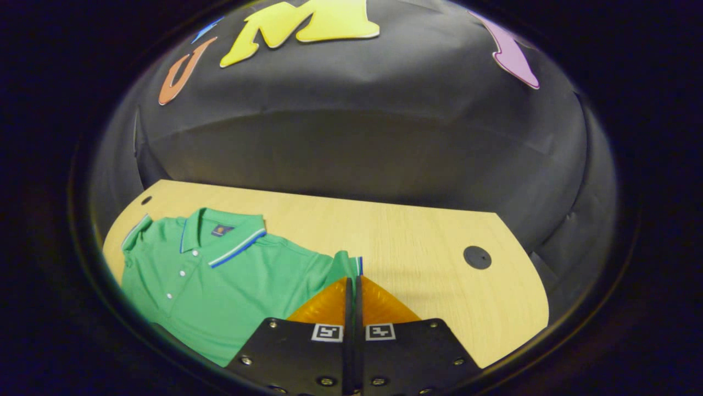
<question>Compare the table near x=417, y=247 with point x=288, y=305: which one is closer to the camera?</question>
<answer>point x=288, y=305</answer>
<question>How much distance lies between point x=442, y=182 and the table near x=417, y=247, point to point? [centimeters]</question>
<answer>15.6cm</answer>
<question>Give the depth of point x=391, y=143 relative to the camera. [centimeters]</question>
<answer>26.3cm</answer>
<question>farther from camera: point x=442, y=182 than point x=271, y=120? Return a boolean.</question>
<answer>true</answer>
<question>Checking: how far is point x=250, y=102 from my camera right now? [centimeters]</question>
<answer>22.8cm</answer>
